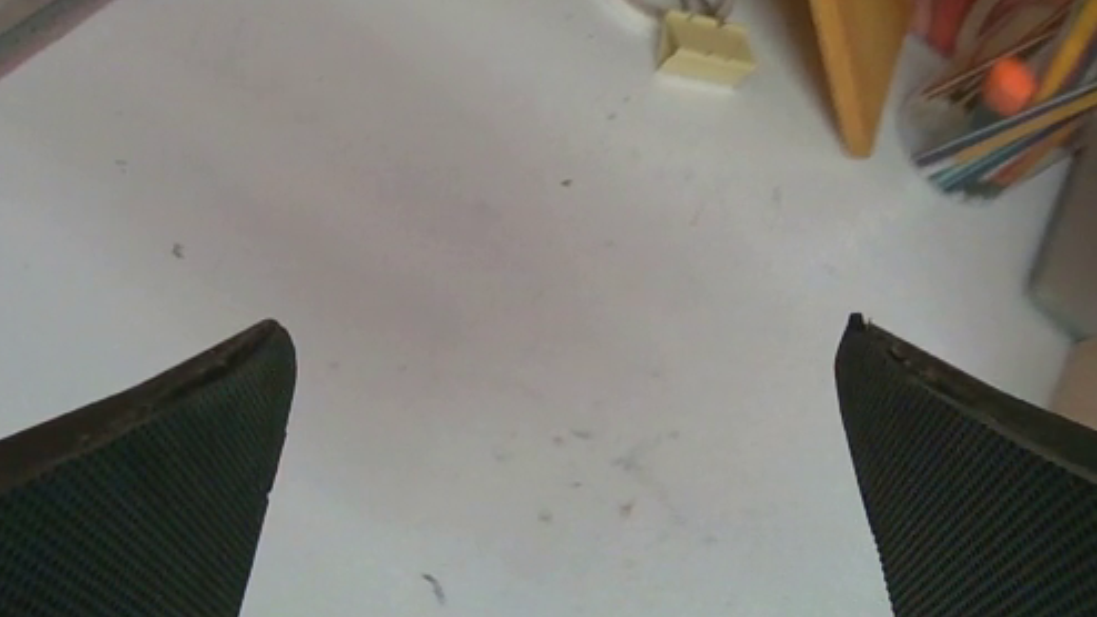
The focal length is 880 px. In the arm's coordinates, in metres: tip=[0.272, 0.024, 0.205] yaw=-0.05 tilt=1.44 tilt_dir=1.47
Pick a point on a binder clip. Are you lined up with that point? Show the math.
Binder clip: at (702, 47)
Where the gripper would land if lowered vertically: (355, 558)
Error right in the image: about 0.148 m
Error up in the image: about 0.271 m
Image right, in the arm's axes = (cos(yaw), sin(yaw)) = (cos(-0.05), sin(-0.05)) = (0.999, -0.050)
Image up, in the arm's axes = (-sin(yaw), cos(yaw)) = (0.050, 0.999)
Move = error right * image right + error up * image up = 0.148 * (0.999, -0.050) + 0.271 * (0.050, 0.999) = (0.161, 0.263) m
Goal = tip + move = (0.272, 0.024) + (0.161, 0.263) = (0.433, 0.287) m
Length of the move = sqrt(0.161^2 + 0.263^2) = 0.308 m
Lined up (within 0.02 m)? 0.308 >= 0.02, so no
